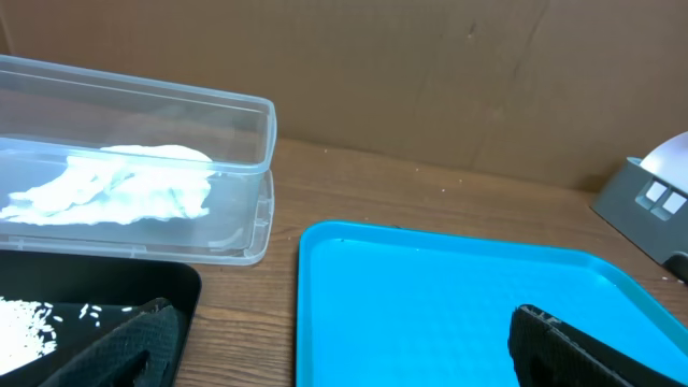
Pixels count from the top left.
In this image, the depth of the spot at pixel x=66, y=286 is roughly 0.251 metres.
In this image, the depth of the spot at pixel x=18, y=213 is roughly 0.280 metres.
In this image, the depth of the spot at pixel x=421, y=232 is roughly 0.415 metres.
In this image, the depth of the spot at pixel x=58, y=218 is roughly 0.286 metres.
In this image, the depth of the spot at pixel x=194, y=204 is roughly 0.293 metres.
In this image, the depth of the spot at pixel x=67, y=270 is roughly 0.246 metres.
